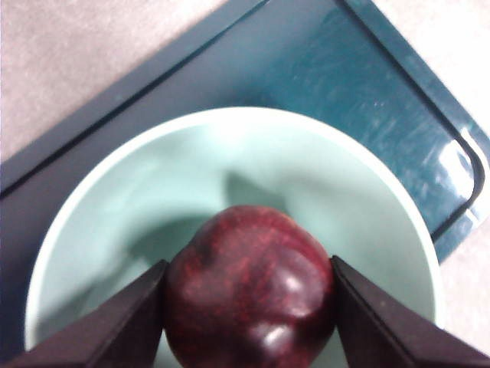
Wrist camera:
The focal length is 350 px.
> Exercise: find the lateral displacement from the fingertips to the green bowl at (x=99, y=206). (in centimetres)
4.9 centimetres left.
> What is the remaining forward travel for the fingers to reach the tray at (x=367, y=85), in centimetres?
7.9 centimetres.
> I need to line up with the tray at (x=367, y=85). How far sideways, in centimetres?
5.8 centimetres right.
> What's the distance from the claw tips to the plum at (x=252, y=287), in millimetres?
27 millimetres.
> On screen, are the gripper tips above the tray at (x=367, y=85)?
No.
